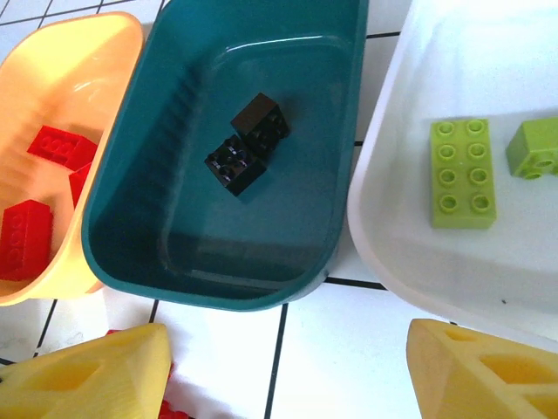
the red lego seen at <26, 237> left or right of hand: left
TCP approach offset of the red lego seen at <26, 237> (inches): 7
